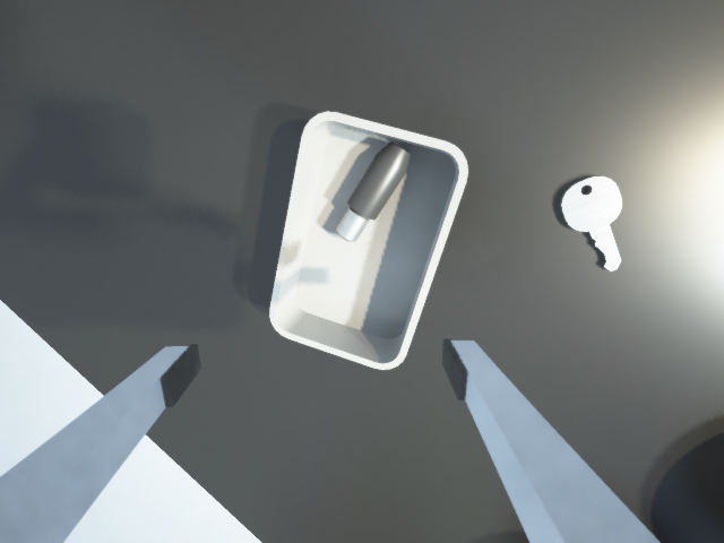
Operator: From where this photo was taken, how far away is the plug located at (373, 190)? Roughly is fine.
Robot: 139 mm
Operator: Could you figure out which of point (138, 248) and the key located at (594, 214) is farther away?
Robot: point (138, 248)
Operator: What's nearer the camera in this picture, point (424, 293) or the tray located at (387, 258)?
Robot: point (424, 293)
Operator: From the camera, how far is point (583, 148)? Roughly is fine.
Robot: 136 mm
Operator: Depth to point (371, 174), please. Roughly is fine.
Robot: 139 mm
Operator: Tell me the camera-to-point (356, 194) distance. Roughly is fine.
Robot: 143 mm
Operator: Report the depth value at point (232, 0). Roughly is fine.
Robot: 145 mm
